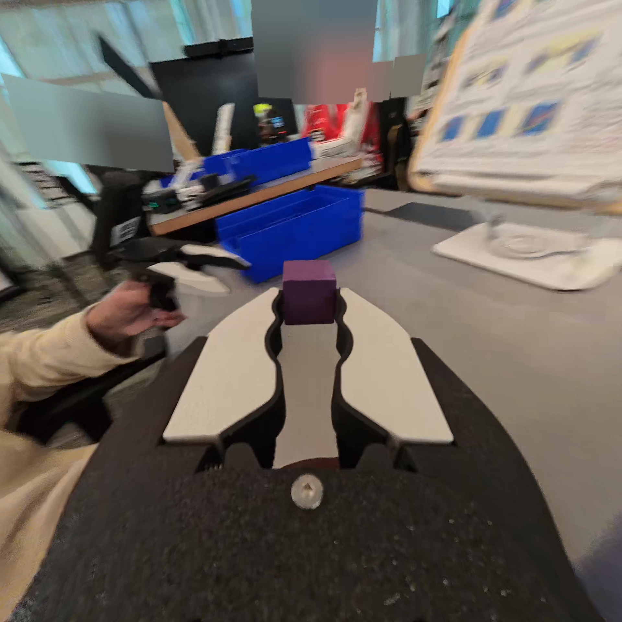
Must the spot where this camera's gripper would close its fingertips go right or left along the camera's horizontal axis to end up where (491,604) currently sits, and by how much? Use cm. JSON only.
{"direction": "right", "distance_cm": 2.7}

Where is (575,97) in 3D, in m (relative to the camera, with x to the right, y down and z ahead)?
(0.281, -0.226, 0.277)

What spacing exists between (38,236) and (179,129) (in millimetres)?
4181

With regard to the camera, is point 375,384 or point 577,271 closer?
point 375,384

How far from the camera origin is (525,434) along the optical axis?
0.709 ft

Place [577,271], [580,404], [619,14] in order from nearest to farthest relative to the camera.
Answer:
[580,404], [619,14], [577,271]

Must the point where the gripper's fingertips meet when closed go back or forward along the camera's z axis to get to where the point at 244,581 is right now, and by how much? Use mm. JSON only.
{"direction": "back", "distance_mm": 104}

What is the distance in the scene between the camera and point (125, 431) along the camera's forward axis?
0.207 feet

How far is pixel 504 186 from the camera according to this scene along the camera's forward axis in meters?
0.31

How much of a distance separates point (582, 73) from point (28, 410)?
2.787 feet

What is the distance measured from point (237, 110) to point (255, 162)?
334.5 centimetres

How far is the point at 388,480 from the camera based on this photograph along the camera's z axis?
5.1 centimetres

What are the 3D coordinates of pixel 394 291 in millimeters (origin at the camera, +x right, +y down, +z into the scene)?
(133, -32, 414)

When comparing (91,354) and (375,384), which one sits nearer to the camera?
(375,384)

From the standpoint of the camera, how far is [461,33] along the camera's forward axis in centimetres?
290.2

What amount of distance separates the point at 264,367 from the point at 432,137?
497 millimetres

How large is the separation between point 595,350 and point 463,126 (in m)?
0.33

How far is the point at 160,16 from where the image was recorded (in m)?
3.49

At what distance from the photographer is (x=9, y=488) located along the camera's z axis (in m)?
0.28

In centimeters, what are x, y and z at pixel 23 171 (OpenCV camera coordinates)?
(-227.8, -110.4, 207.0)

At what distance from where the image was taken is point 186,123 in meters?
3.24

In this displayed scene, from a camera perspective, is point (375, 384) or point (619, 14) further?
point (619, 14)

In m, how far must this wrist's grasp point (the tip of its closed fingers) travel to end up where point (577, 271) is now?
0.42

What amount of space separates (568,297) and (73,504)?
465 mm

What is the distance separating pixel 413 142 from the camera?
4.777ft

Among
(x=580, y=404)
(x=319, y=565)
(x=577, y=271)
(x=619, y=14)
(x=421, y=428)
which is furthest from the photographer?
(x=577, y=271)

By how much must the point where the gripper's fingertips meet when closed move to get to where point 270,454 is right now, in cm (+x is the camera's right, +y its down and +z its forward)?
(-3.8, 14.4, 10.0)
